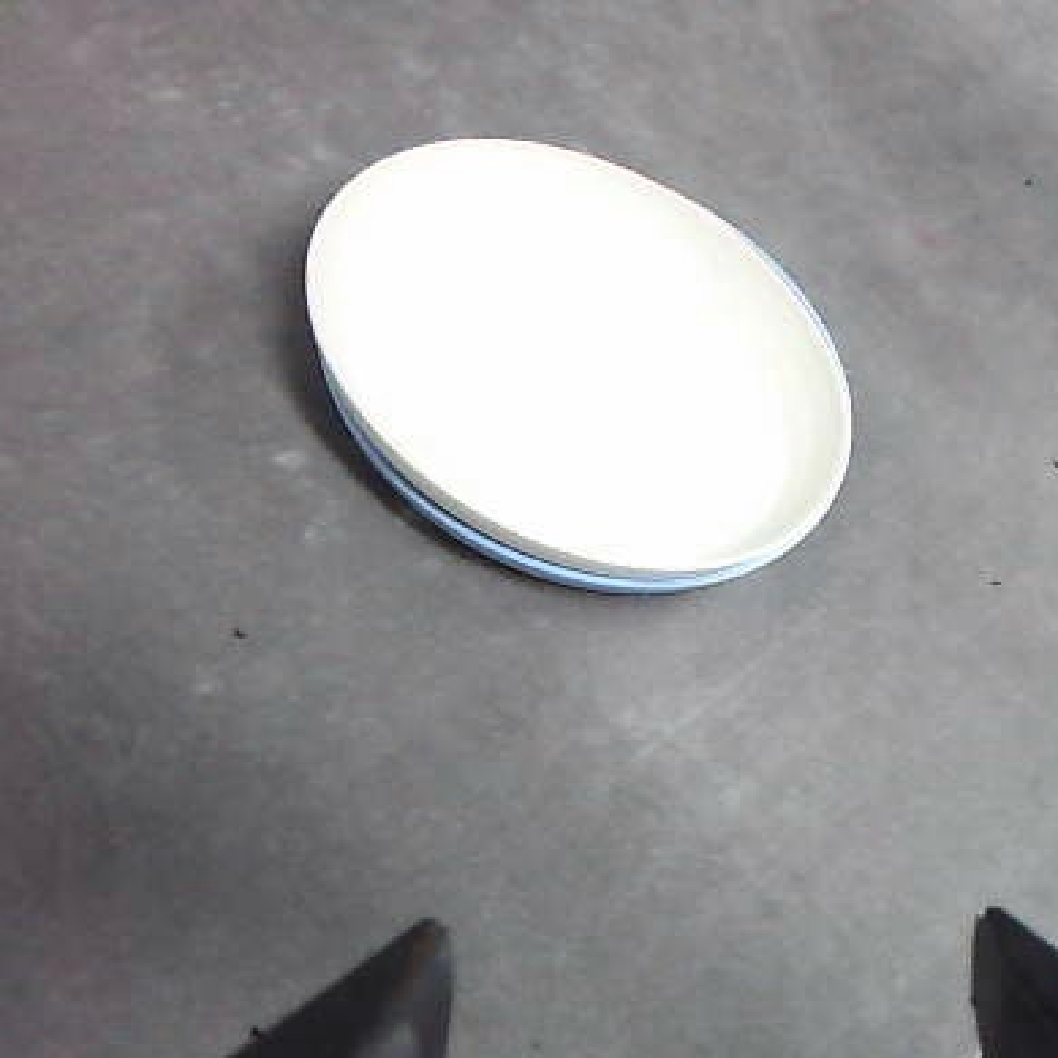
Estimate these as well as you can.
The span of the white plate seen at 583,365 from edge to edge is 20.6 centimetres.
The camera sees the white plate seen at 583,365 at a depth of 47.7 centimetres.
